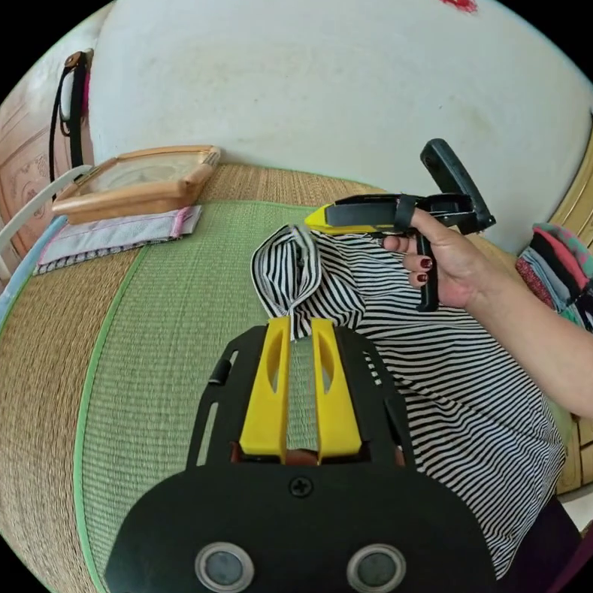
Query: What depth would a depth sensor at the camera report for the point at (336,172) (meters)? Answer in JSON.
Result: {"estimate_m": 0.744}
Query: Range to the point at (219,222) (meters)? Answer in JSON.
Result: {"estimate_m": 0.415}
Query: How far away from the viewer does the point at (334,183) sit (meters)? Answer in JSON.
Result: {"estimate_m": 0.708}
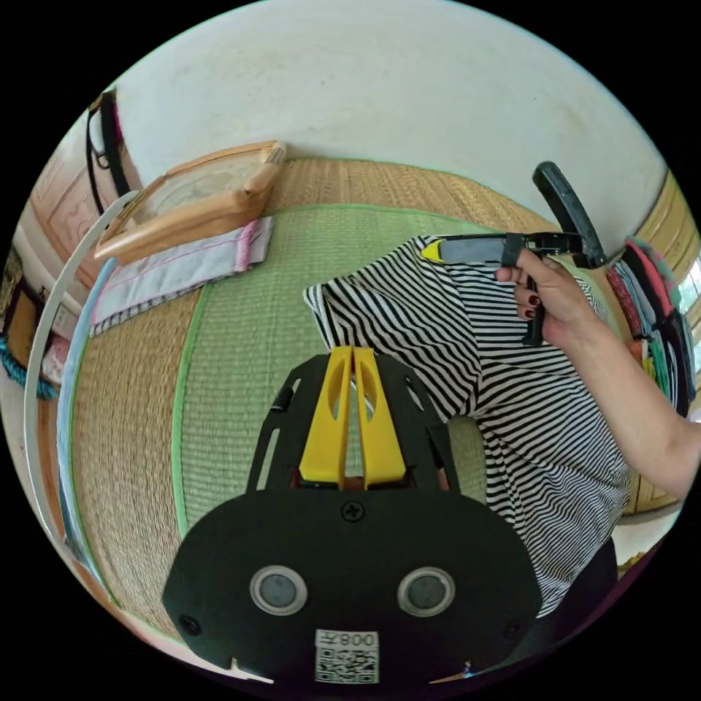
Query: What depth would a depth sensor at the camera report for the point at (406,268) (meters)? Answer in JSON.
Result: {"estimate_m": 0.273}
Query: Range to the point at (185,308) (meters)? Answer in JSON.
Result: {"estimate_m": 0.225}
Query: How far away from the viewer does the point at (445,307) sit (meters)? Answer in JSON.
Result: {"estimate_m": 0.255}
